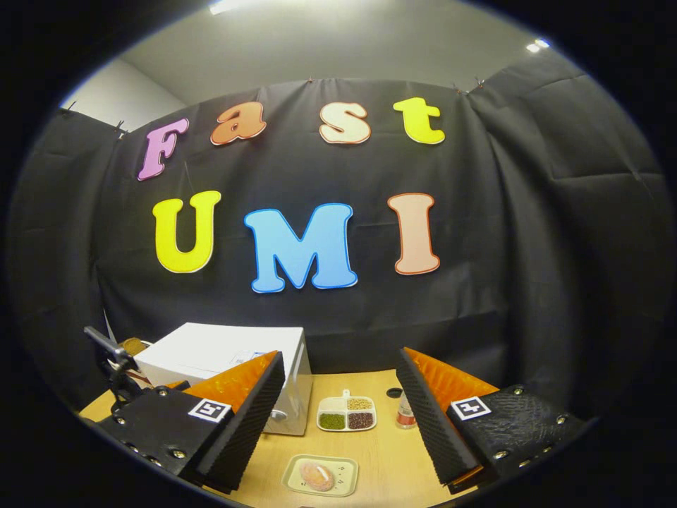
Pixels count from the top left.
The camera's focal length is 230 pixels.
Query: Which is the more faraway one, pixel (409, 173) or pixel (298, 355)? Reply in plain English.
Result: Farther: pixel (409, 173)
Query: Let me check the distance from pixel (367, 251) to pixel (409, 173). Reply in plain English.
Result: 0.335 m
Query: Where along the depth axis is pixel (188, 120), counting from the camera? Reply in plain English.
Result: Approximately 0.635 m.
